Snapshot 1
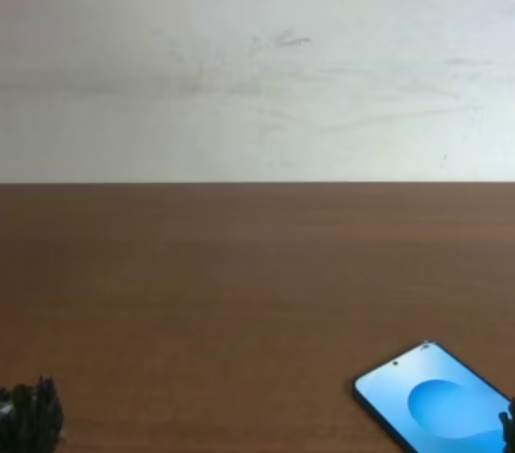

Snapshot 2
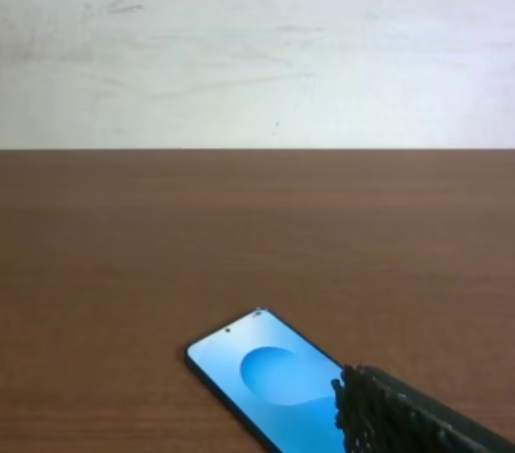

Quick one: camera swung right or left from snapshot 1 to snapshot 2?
right
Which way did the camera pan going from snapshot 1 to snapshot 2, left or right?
right
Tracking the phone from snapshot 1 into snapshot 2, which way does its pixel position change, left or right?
left
